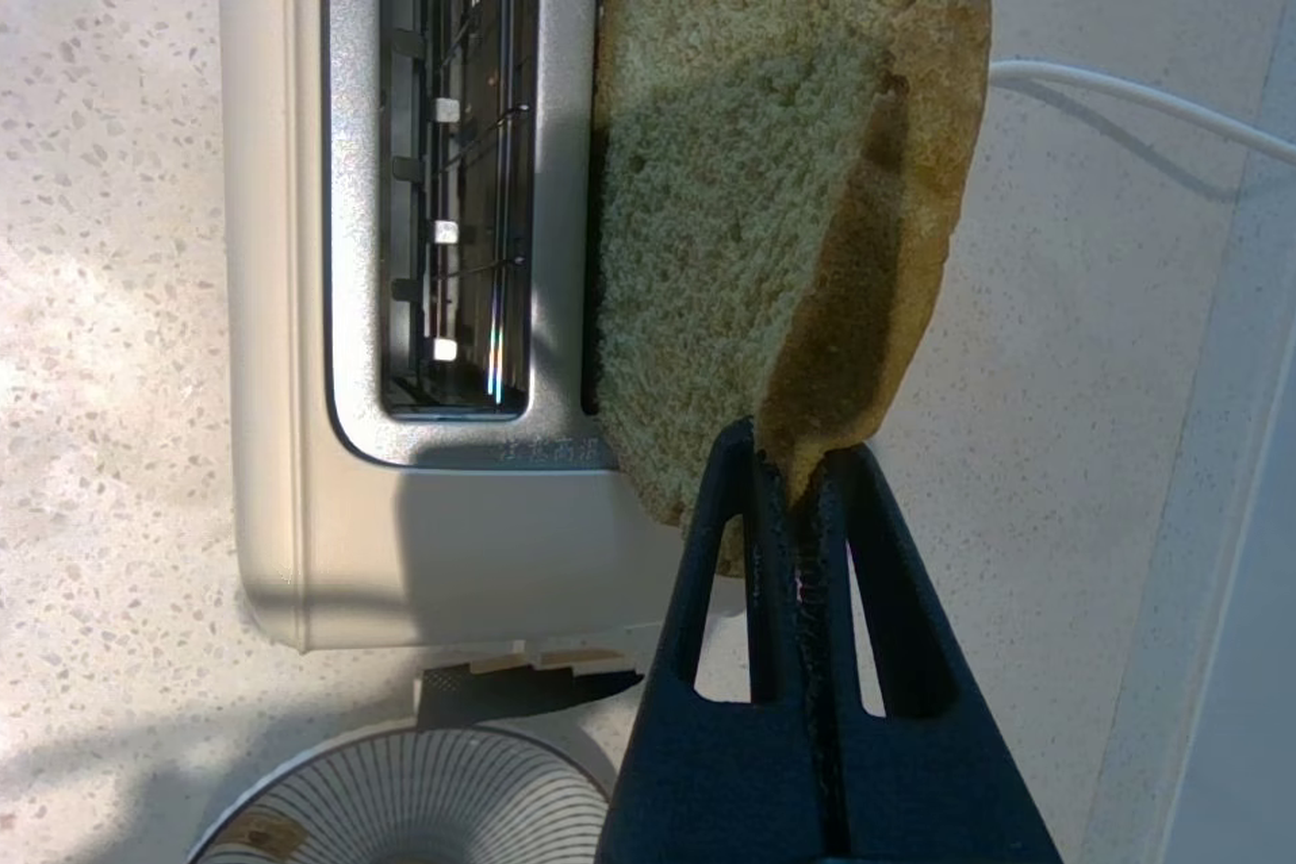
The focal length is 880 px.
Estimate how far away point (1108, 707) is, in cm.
54.5
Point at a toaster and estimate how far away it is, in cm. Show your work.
Position in the image: (444, 525)
Edges: (230, 326), (584, 316)
Span in pixels = √((584 − 230)² + (326 − 316)²) = 354 px
True span ≈ 6.7 cm
Depth = focal length × true span ÷ span in pixels = 880 × 6.7 ÷ 354 = 16.7 cm
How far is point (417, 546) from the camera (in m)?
0.18
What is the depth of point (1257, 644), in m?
0.49
